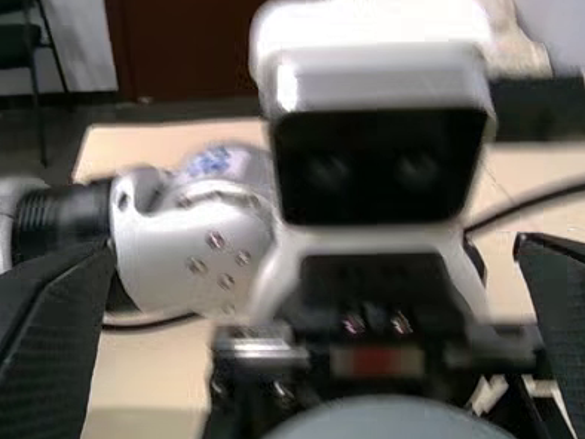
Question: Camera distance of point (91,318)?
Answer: 8.9 centimeters

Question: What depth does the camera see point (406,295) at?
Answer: 12.7 centimeters

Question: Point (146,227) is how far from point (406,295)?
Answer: 11.5 centimeters

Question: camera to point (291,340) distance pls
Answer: 12.1 centimeters

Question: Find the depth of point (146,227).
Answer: 21.1 centimeters

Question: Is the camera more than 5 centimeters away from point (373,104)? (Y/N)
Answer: Y

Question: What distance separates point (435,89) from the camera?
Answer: 10.7 centimeters

